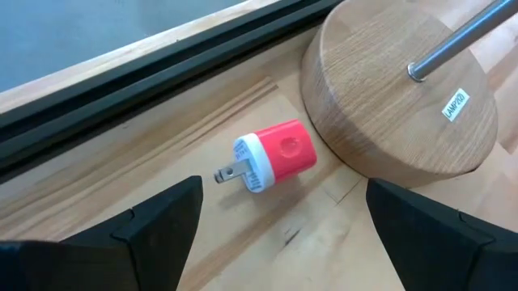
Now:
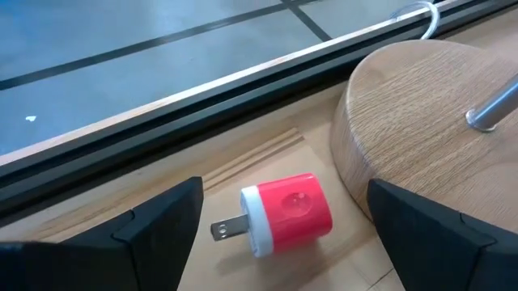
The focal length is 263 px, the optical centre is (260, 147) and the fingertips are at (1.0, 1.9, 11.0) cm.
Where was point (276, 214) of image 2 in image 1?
[275, 156]
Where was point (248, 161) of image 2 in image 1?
[231, 109]
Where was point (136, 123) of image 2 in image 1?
[115, 76]
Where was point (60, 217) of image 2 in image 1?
[52, 177]
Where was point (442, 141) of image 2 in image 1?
[392, 90]
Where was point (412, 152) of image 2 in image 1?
[372, 99]
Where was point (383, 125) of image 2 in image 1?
[350, 76]
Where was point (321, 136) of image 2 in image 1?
[292, 84]
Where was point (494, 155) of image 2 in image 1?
[424, 100]
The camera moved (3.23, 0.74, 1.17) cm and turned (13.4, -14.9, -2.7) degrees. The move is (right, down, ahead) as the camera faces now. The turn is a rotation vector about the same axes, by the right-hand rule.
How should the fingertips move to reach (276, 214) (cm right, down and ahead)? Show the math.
Same point in image 1: (275, 156)
Lens distortion: small
With the camera's turn undone = (275, 156) rotated by (-13.4, 14.9, 2.7) degrees = (347, 224)
Parallax in x = 347 − 276 = 71 px
Pixels from centre = 347 − 260 = 87 px
Depth = (focal length × move right − pixels from centre × move ahead) ÷ parallax = (263 × 3.23 − 87 × 1.17) ÷ 71 = (849.49 − 101.79) ÷ 71 = 747.7 ÷ 71 = 10.5 cm
Right of the camera = (x − centre x) × depth ÷ focal length = (276 − 260) × 10.5 ÷ 263 = 0.6 cm
Down from the camera = (y − centre y) × depth ÷ focal length = (214 − 147) × 10.5 ÷ 263 = 2.7 cm
From the fingertips = (right, down, depth) − fingertips = (0.6, 2.7, 10.5) − (1.0, 1.9, 11.0) = (-0.4, 0.8, -0.5) cm
Between the fingers? yes
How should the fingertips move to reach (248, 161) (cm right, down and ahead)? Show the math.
Same point in image 1: (231, 109)
Lens distortion: small
With the camera's turn undone = (231, 109) rotated by (-13.4, 14.9, 2.7) degrees = (300, 171)
Parallax in x = 300 − 248 = 52 px
Pixels from centre = 300 − 260 = 40 px
Depth = (focal length × move right − pixels from centre × move ahead) ÷ parallax = (263 × 3.23 − 40 × 1.17) ÷ 52 = (849.49 − 46.8) ÷ 52 = 802.69 ÷ 52 = 15.4 cm
Right of the camera = (x − centre x) × depth ÷ focal length = (248 − 260) × 15.4 ÷ 263 = -0.7 cm
Down from the camera = (y − centre y) × depth ÷ focal length = (161 − 147) × 15.4 ÷ 263 = 0.8 cm
From the fingertips = (right, down, depth) − fingertips = (-0.7, 0.8, 15.4) − (1.0, 1.9, 11.0) = (-1.7, -1.1, 4.4) cm
Between the fingers? no
